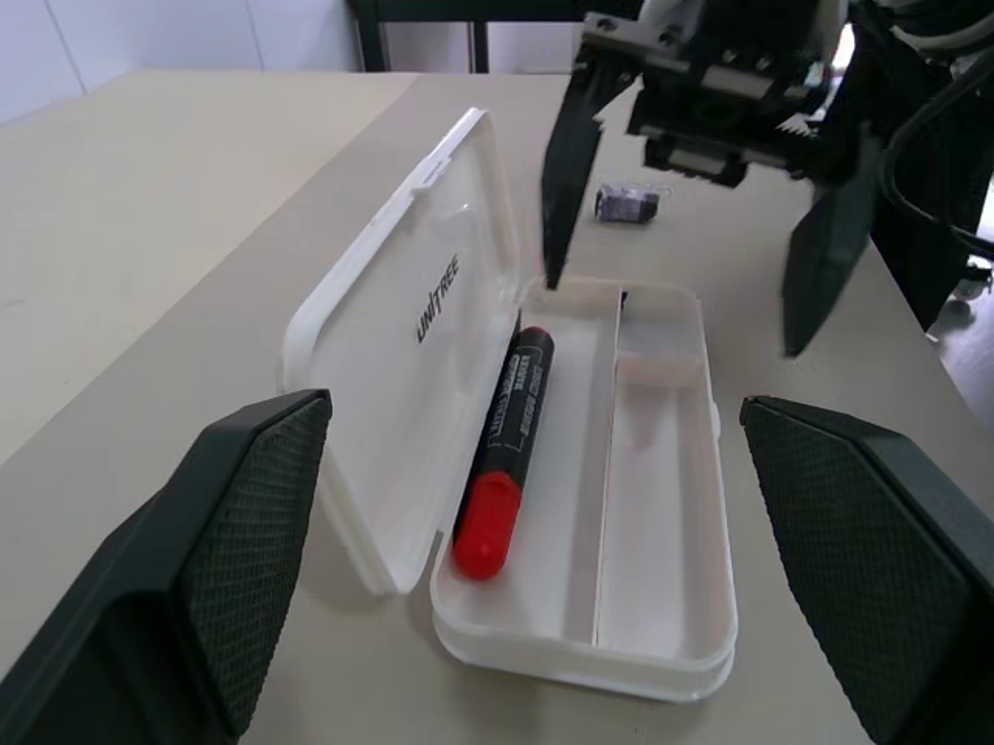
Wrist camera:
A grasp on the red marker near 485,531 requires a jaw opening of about 1.7cm.
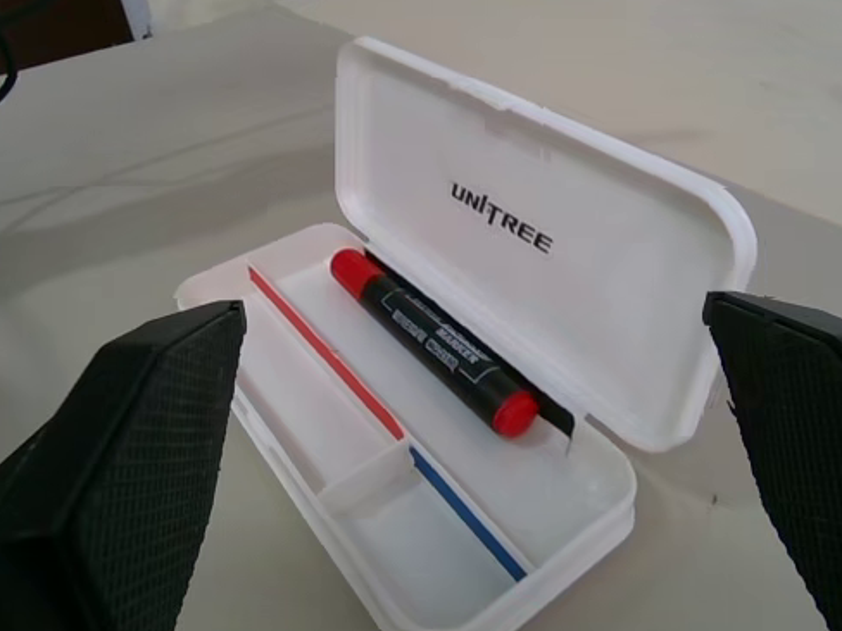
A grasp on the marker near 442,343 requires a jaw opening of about 2.0cm.
